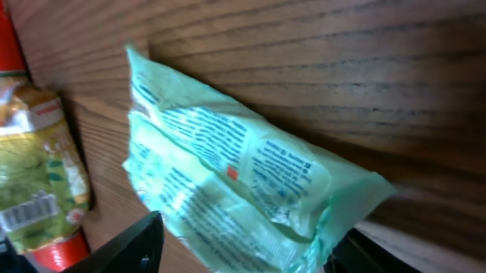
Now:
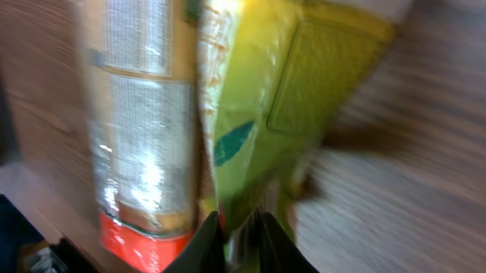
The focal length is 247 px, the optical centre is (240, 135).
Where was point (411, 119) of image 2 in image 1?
[103, 157]
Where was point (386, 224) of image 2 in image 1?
[122, 210]
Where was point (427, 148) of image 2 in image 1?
[112, 169]
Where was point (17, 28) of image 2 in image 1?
out of view
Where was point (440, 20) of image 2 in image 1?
[90, 117]
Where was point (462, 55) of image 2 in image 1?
[100, 130]
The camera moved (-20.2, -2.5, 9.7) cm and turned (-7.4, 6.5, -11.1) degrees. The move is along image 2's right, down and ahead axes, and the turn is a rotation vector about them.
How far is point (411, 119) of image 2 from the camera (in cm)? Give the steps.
Match in image 1: (103, 157)
Lens distortion: small
With the camera's turn undone = (103, 157) rotated by (7.4, -6.5, 11.1) degrees = (65, 94)
Parallax in x = 65 - 411 = -346 px
Pixels from centre = 65 - 240 = -175 px
Depth = (focal length * move right - pixels from centre * move ahead) / parallax = (247 * (-20.2) - (-175) * 9.7) / (-346) = (-4989.4 - (-1697.5)) / (-346) = -3291.9 / (-346) = 9.5 cm
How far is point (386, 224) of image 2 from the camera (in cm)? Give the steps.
Match in image 1: (122, 210)
Lens distortion: small
With the camera's turn undone = (122, 210) rotated by (7.4, -6.5, 11.1) degrees = (79, 153)
Parallax in x = 79 - 386 = -307 px
Pixels from centre = 79 - 240 = -161 px
Depth = (focal length * move right - pixels from centre * move ahead) / parallax = (247 * (-20.2) - (-161) * 9.7) / (-307) = (-4989.4 - (-1561.7)) / (-307) = -3427.7 / (-307) = 11.2 cm
